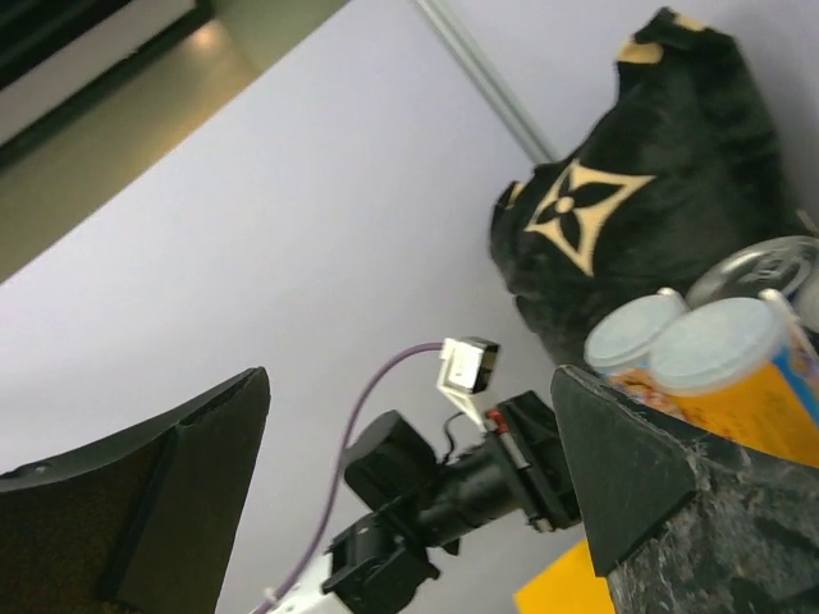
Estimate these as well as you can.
The distance from the fingertips to the can at [726, 361] is 16.6 cm.
